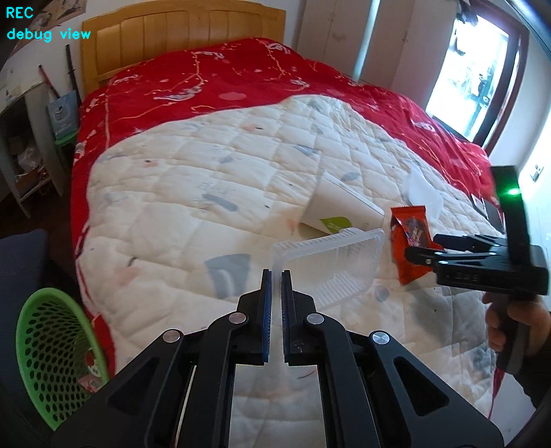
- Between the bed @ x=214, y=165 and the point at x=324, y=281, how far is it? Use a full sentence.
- Taking depth into account, the point at x=324, y=281 and the bed @ x=214, y=165 are 22.0 centimeters apart.
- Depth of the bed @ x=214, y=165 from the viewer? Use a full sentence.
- Judging by eye, the bed @ x=214, y=165 is 28.8 centimeters from the camera.
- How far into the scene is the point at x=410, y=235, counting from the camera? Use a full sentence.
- From the viewpoint of this photo, the point at x=410, y=235 is 23.3 centimeters away.
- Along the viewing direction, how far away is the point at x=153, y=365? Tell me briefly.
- The point at x=153, y=365 sits 4.9 centimeters from the camera.
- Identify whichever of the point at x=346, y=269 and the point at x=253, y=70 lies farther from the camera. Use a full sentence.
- Of the point at x=346, y=269 and the point at x=253, y=70, the more remote from the camera is the point at x=253, y=70.
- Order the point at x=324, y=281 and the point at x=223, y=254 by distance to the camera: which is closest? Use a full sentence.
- Of the point at x=324, y=281 and the point at x=223, y=254, the one in front from the camera's view is the point at x=324, y=281.
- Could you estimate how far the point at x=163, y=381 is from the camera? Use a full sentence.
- The camera's distance to the point at x=163, y=381 comes out to 4.1 centimeters.
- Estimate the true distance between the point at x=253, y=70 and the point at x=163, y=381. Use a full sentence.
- The point at x=253, y=70 and the point at x=163, y=381 sit about 134.9 centimeters from each other.
